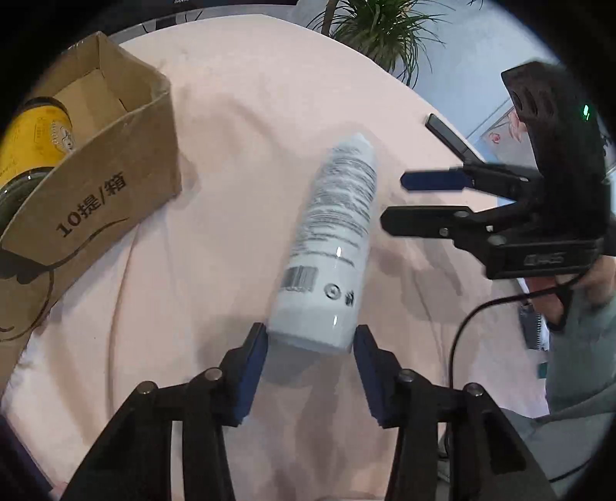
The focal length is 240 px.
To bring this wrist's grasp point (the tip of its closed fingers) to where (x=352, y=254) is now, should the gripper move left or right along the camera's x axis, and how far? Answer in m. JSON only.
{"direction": "right", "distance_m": 0.025}

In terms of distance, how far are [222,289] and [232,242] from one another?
3.1 cm

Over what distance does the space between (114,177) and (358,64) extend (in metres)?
0.51

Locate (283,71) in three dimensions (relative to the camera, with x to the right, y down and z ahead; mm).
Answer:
(-34, -270, 245)

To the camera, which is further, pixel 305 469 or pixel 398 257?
pixel 398 257

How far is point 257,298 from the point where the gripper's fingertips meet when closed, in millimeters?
35

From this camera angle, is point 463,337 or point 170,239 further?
point 463,337

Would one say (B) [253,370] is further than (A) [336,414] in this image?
No

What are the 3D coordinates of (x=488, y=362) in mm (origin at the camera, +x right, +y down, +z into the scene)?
(201, 108, 191)

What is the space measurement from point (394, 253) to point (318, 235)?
8.4 cm

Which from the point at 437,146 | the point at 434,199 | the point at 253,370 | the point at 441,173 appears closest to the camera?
the point at 253,370

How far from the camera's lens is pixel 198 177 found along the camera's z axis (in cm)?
15.1

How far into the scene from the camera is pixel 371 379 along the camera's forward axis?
0.285 ft

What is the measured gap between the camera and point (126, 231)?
118 mm

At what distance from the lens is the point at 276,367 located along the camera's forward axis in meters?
0.13

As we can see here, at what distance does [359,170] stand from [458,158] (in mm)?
306

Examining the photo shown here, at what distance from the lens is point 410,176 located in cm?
18.5

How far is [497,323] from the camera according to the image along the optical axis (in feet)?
0.71

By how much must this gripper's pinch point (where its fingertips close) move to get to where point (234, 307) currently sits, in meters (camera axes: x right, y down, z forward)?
(-0.043, -0.010, 0.002)

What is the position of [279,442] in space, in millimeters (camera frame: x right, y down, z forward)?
(-17, 106, 112)

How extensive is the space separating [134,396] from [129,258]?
9.0 cm

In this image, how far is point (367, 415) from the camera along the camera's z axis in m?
0.14

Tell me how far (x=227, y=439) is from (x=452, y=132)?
555 millimetres

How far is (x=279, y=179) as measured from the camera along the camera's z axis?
0.17 metres

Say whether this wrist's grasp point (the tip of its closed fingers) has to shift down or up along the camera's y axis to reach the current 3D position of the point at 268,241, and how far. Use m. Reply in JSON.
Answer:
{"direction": "up", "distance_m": 0.051}

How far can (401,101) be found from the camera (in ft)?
1.10

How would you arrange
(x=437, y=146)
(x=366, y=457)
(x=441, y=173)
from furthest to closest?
(x=437, y=146)
(x=441, y=173)
(x=366, y=457)
